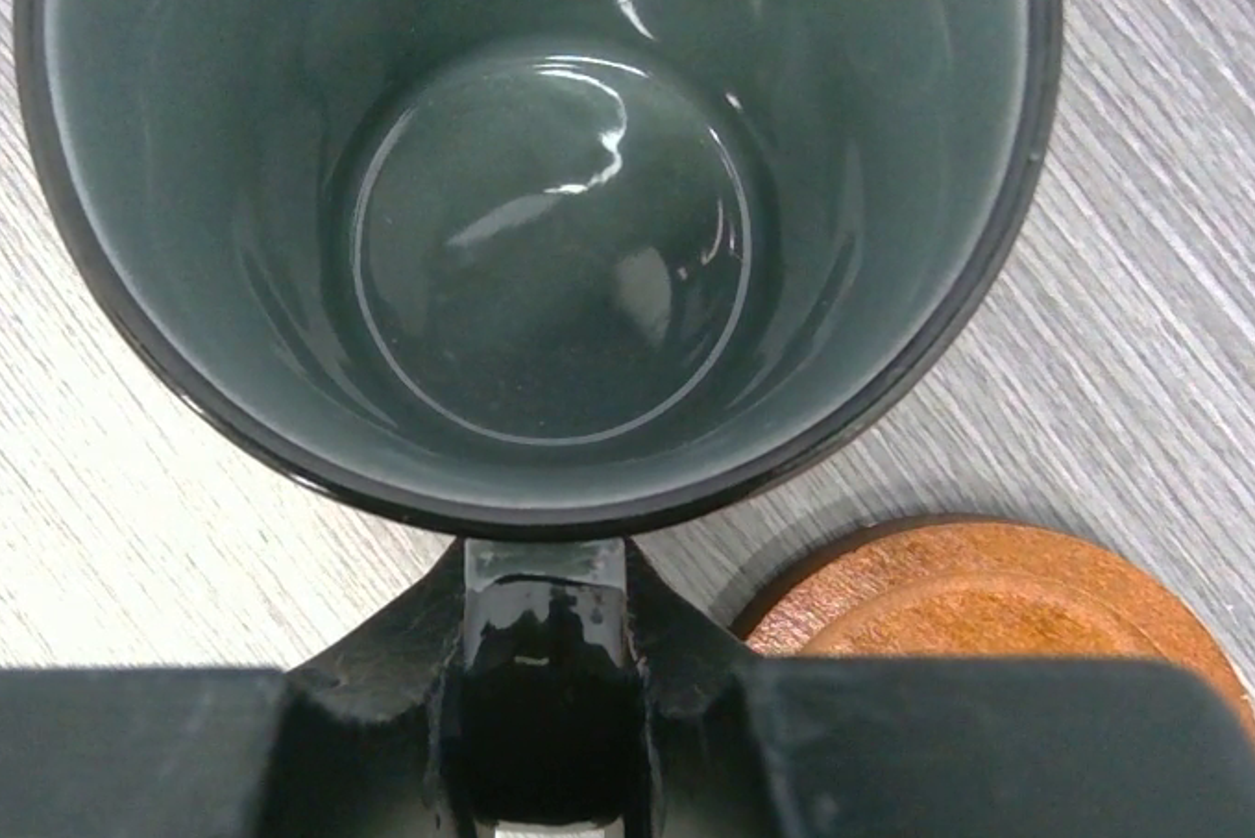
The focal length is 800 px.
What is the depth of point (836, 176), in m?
0.112
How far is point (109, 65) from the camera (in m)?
0.078
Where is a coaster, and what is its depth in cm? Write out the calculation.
Position in the image: (936, 587)
Edge pixels: (789, 570), (1219, 647)
Size in the image = √((1219 − 789)² + (647 − 570)²) = 437 px
Actual size ≈ 8.1 cm
Depth = focal length × actual size ÷ size in the image = 800 × 8.1 ÷ 437 = 14.8 cm
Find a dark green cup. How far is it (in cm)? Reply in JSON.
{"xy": [538, 246], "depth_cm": 15.0}
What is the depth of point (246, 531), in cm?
17.0
